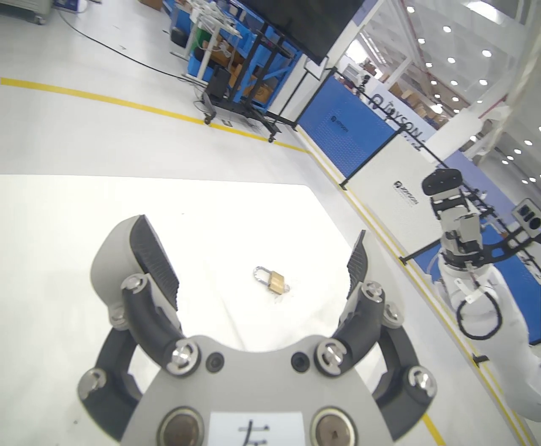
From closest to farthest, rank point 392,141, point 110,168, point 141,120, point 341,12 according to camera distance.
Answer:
point 110,168, point 141,120, point 341,12, point 392,141

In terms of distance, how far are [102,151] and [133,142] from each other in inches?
9.60

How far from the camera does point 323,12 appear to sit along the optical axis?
1845 mm

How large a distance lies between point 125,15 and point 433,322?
20.048 ft

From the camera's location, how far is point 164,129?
1.696 m

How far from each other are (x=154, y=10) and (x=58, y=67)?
3664mm

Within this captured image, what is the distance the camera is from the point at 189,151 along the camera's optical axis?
169.2cm

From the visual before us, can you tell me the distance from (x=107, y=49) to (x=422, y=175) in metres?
3.919

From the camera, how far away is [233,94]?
2.316 meters

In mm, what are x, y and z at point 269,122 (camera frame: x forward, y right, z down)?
(2775, 82, -1389)

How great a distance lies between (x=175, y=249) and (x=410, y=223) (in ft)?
10.167

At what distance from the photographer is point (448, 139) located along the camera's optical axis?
533.7 centimetres

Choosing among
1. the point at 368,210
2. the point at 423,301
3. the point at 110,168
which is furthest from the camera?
the point at 368,210

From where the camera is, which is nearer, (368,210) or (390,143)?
(390,143)

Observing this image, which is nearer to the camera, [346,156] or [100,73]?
[100,73]

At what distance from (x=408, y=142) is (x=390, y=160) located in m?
0.292

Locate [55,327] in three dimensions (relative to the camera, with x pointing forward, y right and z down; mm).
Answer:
(220, -247, 125)

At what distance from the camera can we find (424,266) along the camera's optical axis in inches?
101.66

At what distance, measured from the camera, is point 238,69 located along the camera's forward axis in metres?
2.490

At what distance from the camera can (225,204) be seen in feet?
1.658

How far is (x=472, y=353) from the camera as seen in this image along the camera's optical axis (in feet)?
7.845

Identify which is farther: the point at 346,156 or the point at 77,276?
the point at 346,156

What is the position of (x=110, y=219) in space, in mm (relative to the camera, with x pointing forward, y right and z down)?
(329, -256, -6)
